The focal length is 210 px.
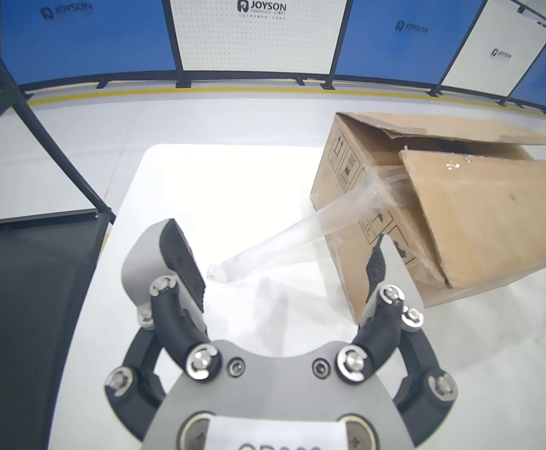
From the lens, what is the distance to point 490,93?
228.2cm

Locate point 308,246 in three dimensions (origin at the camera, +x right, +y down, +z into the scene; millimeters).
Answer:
(51, 34, 333)

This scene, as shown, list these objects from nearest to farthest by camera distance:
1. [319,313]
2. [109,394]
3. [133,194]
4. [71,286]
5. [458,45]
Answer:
[109,394] → [319,313] → [133,194] → [71,286] → [458,45]

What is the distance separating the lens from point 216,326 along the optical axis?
0.828 ft

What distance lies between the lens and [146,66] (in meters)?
1.72

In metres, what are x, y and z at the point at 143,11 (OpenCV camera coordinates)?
(-1.028, -1.644, 1.406)

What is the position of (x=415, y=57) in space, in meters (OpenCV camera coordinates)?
(1.404, -1.714, 1.933)

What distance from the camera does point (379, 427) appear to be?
4.8 cm

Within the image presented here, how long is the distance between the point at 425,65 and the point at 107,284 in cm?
306.5

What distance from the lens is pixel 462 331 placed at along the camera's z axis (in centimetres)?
27.5

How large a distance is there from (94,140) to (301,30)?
1.88 meters

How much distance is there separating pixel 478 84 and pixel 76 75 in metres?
4.27

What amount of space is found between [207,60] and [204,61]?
2.7 cm

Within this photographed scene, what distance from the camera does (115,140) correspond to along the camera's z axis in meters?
1.35

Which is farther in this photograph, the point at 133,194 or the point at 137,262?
the point at 133,194

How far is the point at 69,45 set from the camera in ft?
4.79

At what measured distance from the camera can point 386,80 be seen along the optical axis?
2.11 m

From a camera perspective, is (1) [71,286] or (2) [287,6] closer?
(1) [71,286]

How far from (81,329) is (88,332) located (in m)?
0.01

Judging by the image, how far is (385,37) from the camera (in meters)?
1.77

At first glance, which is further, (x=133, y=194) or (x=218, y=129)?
(x=218, y=129)

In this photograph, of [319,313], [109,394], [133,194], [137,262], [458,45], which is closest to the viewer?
[109,394]

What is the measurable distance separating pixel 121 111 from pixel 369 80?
7.776ft
